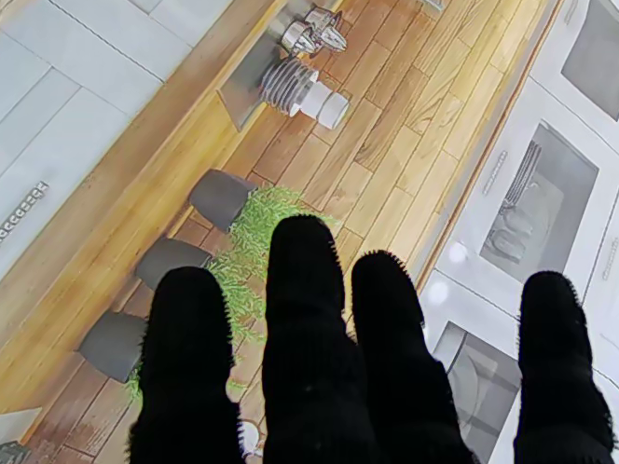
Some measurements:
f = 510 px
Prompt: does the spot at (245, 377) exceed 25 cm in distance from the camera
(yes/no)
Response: yes

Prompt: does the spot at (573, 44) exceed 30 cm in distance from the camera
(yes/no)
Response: yes

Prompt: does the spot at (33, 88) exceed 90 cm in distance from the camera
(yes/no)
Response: no

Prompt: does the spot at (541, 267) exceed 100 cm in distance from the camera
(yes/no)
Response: no

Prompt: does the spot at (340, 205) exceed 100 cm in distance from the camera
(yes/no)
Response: no

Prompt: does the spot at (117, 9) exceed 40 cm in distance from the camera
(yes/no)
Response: yes

